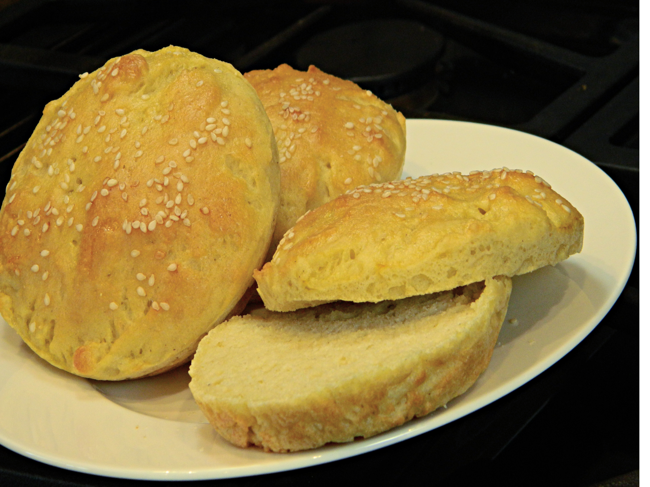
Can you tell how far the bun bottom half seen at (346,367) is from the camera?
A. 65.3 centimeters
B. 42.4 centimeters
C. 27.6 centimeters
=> C
